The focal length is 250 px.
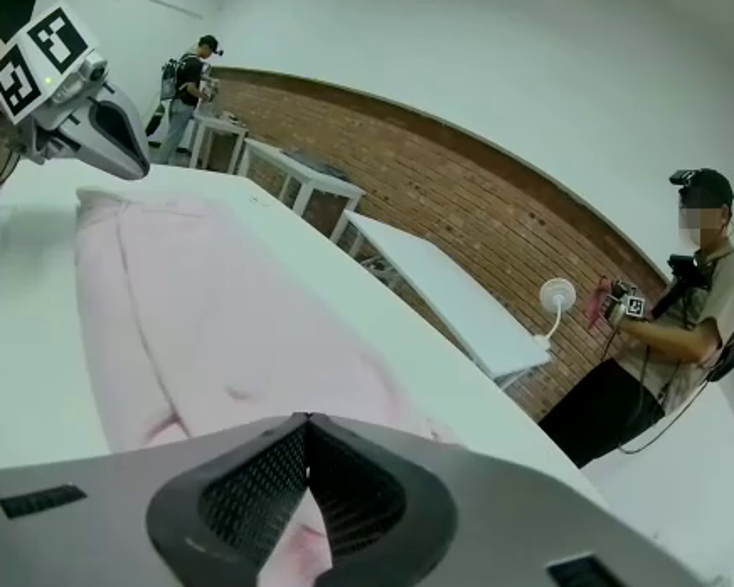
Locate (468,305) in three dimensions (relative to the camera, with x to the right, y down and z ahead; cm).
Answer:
(31.9, 3.6, 79.9)

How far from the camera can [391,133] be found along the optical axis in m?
1.71

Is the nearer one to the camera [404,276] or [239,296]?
[239,296]

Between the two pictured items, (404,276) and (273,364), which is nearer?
(273,364)

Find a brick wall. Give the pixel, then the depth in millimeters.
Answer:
[472,214], 1591 millimeters

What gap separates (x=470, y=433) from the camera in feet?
0.96

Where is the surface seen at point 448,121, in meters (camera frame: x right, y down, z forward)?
(0.541, -1.044, 1.417)

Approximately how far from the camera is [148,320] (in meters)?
0.17

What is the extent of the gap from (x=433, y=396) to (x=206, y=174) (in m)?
0.72

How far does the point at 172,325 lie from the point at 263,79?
10.409 ft

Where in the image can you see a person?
(674, 322)

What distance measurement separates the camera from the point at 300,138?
6.765ft

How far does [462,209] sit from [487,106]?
2.118ft

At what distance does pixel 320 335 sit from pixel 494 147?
5.357ft

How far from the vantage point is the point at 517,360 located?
0.65 meters

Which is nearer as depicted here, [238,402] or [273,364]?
[238,402]

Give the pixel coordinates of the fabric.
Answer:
[288,584]

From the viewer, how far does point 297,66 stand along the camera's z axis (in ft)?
5.87

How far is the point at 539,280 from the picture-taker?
1.47 metres

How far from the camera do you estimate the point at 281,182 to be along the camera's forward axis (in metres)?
2.26
